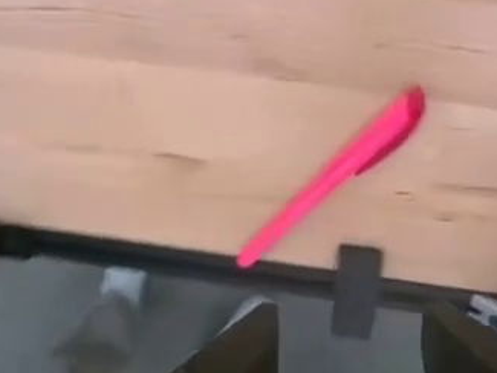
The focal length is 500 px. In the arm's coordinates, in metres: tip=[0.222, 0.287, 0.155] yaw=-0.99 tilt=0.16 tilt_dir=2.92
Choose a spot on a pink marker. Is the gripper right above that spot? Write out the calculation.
Pink marker: pixel (334, 175)
Where the gripper would land: (363, 129)
Offset right in the image ≈ -0.015 m
Offset up in the image ≈ -0.024 m
Image right, in the arm's axes = (cos(yaw), sin(yaw)) = (cos(-0.99), sin(-0.99)) = (0.549, -0.836)
Image up, in the arm's axes = (-sin(yaw), cos(yaw)) = (0.836, 0.549)
Move = offset right · image right + offset up · image up = -0.015 · (0.549, -0.836) + (-0.024) · (0.836, 0.549) = (-0.028, -0.001) m
Goal = tip + move = (0.222, 0.287) + (-0.028, -0.001) = (0.194, 0.286) m
Distance to move = √((-0.028)² + (-0.001)²) = 0.028 m
Lined up (within 0.02 m)? 0.028 ≥ 0.02, so no
